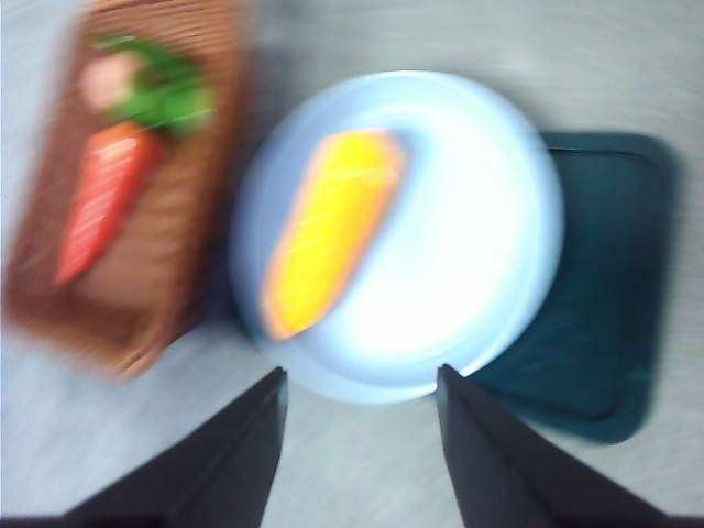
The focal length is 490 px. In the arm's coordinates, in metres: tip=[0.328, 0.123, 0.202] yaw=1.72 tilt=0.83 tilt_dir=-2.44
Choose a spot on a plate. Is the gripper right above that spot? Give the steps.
Plate: pixel (455, 272)
Where the gripper would land: (517, 404)
Offset right in the picture ≈ -0.026 m
Offset up in the picture ≈ 0.074 m
Picture right, in the arm's axes = (cos(yaw), sin(yaw)) = (cos(1.72), sin(1.72)) = (-0.149, 0.989)
Picture up, in the arm's axes = (-sin(yaw), cos(yaw)) = (-0.989, -0.149)
Move = offset right * picture right + offset up * picture up = -0.026 * (-0.149, 0.989) + 0.074 * (-0.989, -0.149) = (-0.069, -0.037) m
New position = tip + move = (0.328, 0.123) + (-0.069, -0.037) = (0.259, 0.086) m
Distance to move = sqrt((-0.069)^2 + (-0.037)^2) = 0.078 m
Lined up (within 0.02 m)? 0.078 >= 0.02, so no
